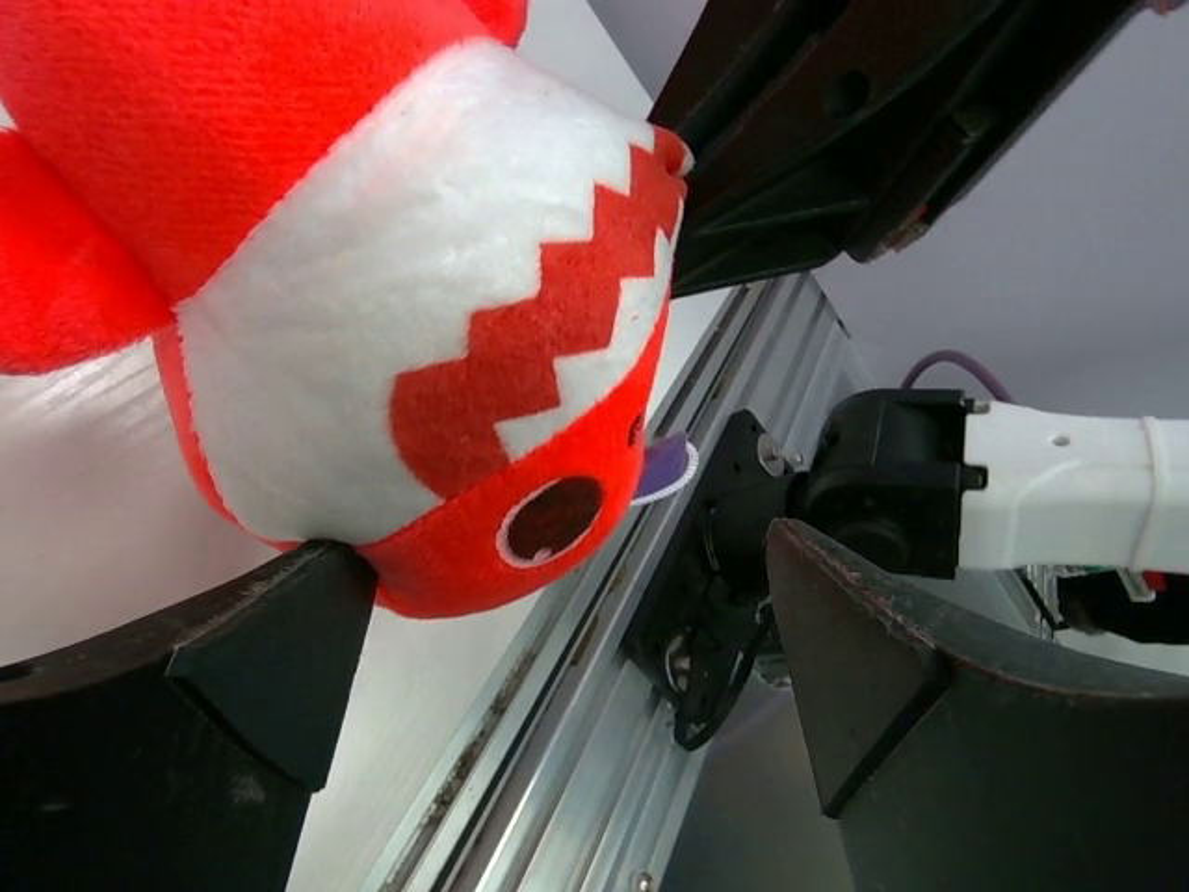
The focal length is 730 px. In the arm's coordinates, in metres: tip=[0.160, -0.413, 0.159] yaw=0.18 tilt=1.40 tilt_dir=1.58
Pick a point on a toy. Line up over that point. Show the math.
Toy: at (385, 246)
Where the gripper would land: (571, 535)
Error right in the image ≈ -0.063 m
Error up in the image ≈ 0.017 m
Image right, in the arm's axes = (cos(yaw), sin(yaw)) = (cos(0.18), sin(0.18)) = (0.984, 0.179)
Image up, in the arm's axes = (-sin(yaw), cos(yaw)) = (-0.179, 0.984)
Move = error right × image right + error up × image up = -0.063 × (0.984, 0.179) + 0.017 × (-0.179, 0.984) = (-0.065, 0.005) m
Target = tip + move = (0.160, -0.413) + (-0.065, 0.005) = (0.095, -0.408) m
Length of the move = √((-0.065)² + 0.005²) = 0.065 m
Lined up already (within 0.02 m)? 0.065 ≥ 0.02, so no
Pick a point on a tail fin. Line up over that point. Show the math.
Tail fin: at (77, 298)
Where the gripper would land: (571, 535)
Error right in the image ≈ -0.091 m
Error up in the image ≈ 0.008 m
Image right, in the arm's axes = (cos(yaw), sin(yaw)) = (cos(0.18), sin(0.18)) = (0.984, 0.179)
Image up, in the arm's axes = (-sin(yaw), cos(yaw)) = (-0.179, 0.984)
Move = error right × image right + error up × image up = -0.091 × (0.984, 0.179) + 0.008 × (-0.179, 0.984) = (-0.091, -0.008) m
Target = tip + move = (0.160, -0.413) + (-0.091, -0.008) = (0.069, -0.421) m
Length of the move = √((-0.091)² + (-0.008)²) = 0.091 m
Lined up already (within 0.02 m)? 0.091 ≥ 0.02, so no
